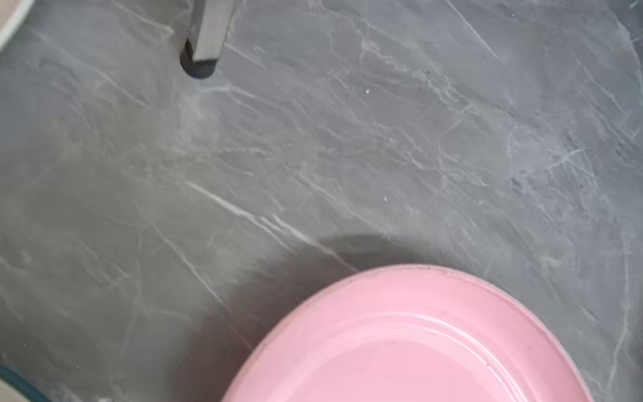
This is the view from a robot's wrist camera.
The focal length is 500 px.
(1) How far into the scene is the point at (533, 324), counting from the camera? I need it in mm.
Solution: 239 millimetres
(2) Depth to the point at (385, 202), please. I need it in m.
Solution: 0.252 metres
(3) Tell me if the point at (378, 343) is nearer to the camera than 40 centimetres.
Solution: yes
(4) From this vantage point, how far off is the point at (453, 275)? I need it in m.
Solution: 0.223 metres
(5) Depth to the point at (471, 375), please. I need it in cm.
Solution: 24.8 centimetres
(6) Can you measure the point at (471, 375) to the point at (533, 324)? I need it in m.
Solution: 0.037 metres
